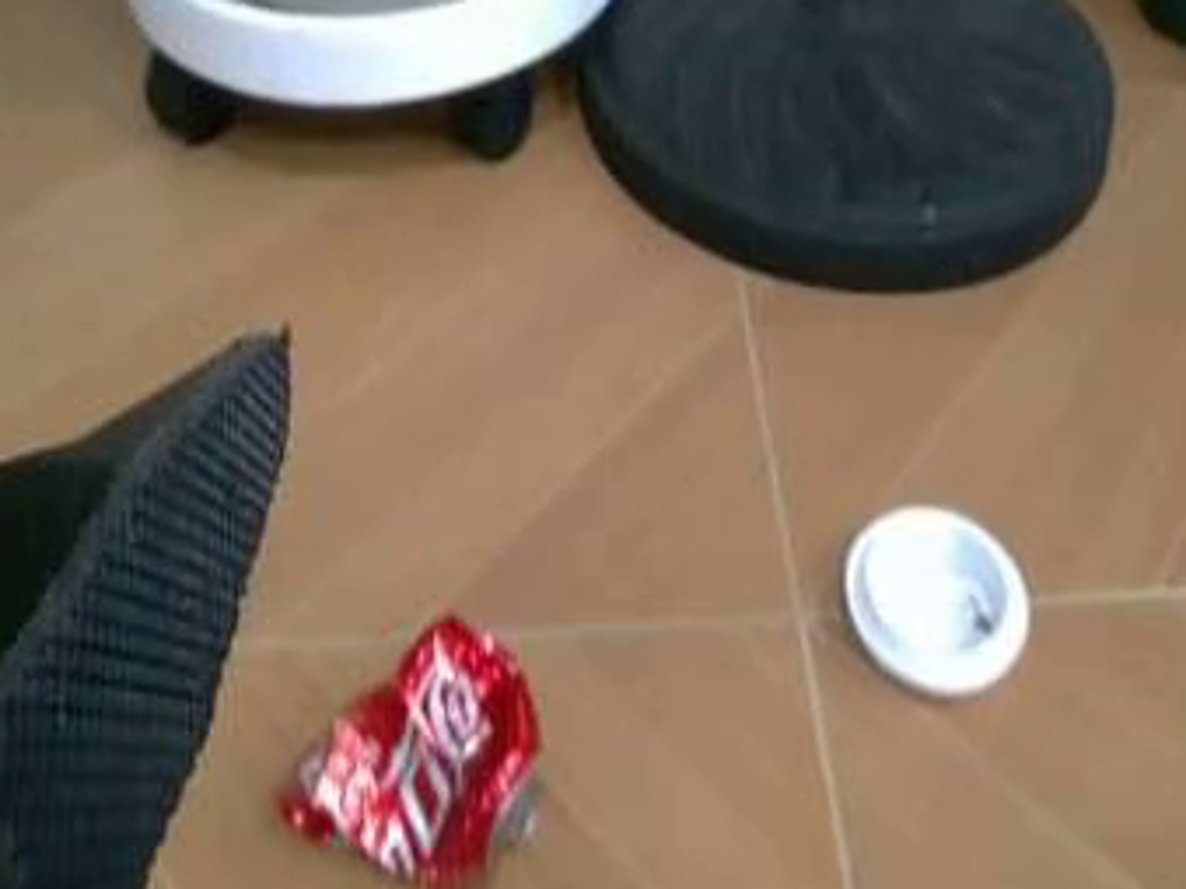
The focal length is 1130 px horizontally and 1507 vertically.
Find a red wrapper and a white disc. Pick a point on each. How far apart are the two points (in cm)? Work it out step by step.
Red wrapper: at (418, 789), depth ≈ 49.0 cm
White disc: at (942, 593), depth ≈ 58.6 cm
Difference in the image plane ≈ 25.8 cm
Depth difference = 58.6 - 49.0 = 9.6 cm
Straight-line distance = sqrt(difference in the image plane^2 + depth difference^2) = sqrt(25.8^2 + 9.6^2) = 27.5 cm
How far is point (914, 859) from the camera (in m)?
0.512
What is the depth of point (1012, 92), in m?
0.832
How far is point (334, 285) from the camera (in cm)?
75.3
